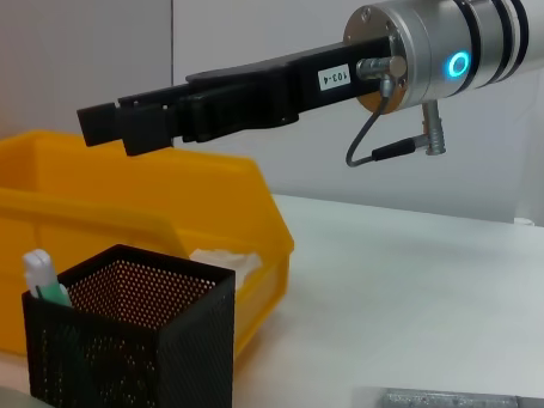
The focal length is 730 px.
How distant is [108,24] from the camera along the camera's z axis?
68.4 cm

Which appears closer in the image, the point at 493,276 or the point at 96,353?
the point at 96,353

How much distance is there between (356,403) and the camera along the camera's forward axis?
44.4cm

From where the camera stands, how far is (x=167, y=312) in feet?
1.251

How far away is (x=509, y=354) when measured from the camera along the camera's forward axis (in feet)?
1.676

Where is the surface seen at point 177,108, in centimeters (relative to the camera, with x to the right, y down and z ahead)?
(-4.4, -4.4, 34.2)

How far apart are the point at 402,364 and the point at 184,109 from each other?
251 millimetres

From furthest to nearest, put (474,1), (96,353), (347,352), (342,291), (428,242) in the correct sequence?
(428,242) → (342,291) → (347,352) → (474,1) → (96,353)

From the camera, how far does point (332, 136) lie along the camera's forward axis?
2.708 ft

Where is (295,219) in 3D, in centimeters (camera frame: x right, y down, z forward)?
(2.5, 1.6, 76.6)

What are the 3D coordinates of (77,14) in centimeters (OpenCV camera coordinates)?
(-16.5, -16.0, 63.1)

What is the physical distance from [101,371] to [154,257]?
76mm

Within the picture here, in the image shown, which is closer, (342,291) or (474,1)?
(474,1)

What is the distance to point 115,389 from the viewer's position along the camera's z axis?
0.315 meters

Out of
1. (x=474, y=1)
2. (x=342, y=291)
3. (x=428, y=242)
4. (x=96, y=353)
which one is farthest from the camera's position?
(x=428, y=242)

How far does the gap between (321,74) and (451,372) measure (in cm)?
24.2

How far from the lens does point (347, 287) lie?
606 millimetres

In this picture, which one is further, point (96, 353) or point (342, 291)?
point (342, 291)

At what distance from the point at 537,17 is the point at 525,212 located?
87.74 inches

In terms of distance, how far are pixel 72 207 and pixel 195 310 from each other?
0.427 ft

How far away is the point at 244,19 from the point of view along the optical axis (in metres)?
0.806

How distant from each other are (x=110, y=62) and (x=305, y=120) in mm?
232

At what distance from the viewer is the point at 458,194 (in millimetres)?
817
